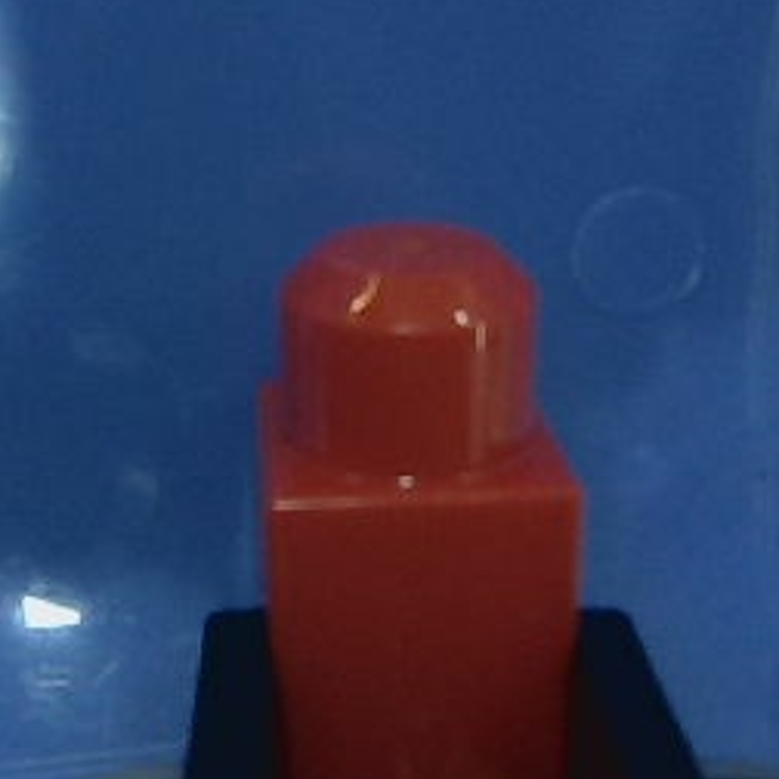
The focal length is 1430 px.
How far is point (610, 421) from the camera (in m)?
0.177
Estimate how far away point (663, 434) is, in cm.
17.8
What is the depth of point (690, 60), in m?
0.167
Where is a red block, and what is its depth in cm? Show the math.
Position in the image: (425, 502)
Endpoints: (270, 543), (579, 532)
Size in pixels = sqrt((579 - 270)^2 + (543 - 532)^2) = 309 px
Actual size: about 3.0 cm
Distance from the camera = focal length * actual size / size in pixels = 1430 * 3.0 / 309 = 13.9 cm
